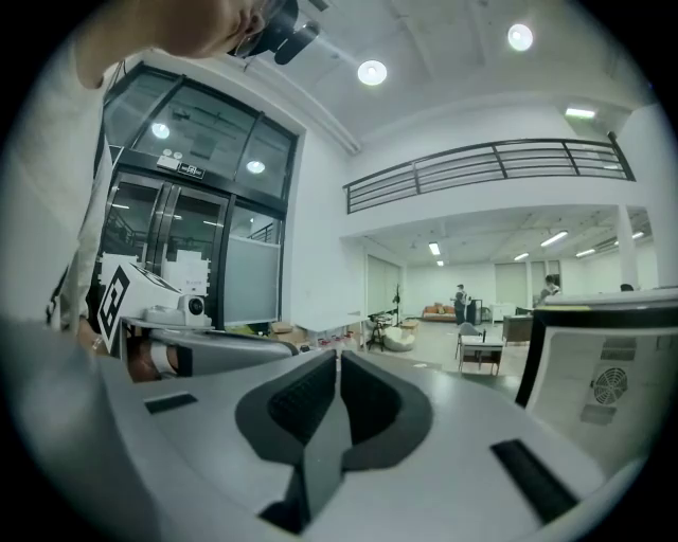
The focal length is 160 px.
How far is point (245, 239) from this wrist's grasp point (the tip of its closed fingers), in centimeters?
249.4

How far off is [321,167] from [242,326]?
3.27 metres

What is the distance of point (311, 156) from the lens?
9.037 ft

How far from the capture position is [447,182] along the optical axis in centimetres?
222.4

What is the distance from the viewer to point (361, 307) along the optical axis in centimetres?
396.3

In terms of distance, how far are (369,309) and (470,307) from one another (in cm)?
452.8

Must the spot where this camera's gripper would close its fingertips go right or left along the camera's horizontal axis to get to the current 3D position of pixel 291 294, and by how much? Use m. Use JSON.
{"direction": "left", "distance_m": 0.743}

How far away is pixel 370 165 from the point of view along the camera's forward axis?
3.22 m

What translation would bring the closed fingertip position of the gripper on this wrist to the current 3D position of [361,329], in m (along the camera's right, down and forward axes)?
(0.405, 1.049, 2.862)

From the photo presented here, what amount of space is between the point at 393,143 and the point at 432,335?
5.54 metres

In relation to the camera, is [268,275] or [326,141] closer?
[268,275]

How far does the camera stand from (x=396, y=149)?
283.7 centimetres

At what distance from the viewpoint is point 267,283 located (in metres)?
2.37

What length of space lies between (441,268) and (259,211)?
6739 mm

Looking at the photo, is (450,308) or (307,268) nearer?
(307,268)

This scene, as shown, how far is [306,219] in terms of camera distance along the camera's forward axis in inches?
103.88

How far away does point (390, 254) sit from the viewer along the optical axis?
17.997 ft

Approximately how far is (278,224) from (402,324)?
433.3cm

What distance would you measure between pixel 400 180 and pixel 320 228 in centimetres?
182.9

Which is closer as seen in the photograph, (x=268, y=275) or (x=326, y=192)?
(x=268, y=275)

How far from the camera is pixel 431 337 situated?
172.52 inches

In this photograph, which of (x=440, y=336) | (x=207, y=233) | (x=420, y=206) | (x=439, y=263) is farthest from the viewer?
(x=439, y=263)

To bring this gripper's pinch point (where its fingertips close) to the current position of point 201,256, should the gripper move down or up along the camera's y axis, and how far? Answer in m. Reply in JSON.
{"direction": "up", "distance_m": 0.254}

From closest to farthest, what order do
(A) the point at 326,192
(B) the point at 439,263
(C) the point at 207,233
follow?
(C) the point at 207,233 → (A) the point at 326,192 → (B) the point at 439,263

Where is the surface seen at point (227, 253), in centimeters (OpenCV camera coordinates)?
(-155.2, -26.4, 189.5)

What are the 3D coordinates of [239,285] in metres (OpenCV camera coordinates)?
(-1.429, 0.176, 2.029)

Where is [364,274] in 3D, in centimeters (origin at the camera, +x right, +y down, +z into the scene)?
(62.1, 5.0, 412.8)
